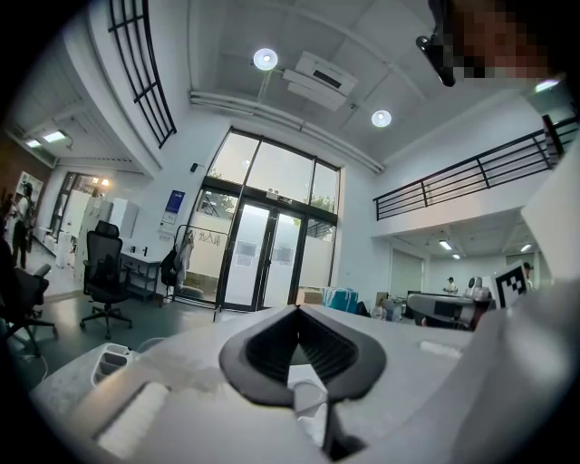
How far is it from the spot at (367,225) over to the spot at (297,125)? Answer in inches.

130.8

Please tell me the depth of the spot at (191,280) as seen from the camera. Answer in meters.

2.219

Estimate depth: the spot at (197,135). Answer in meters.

2.319

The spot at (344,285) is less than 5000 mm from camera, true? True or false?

True.

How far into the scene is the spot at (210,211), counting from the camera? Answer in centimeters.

255.5

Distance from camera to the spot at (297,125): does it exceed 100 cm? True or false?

True.

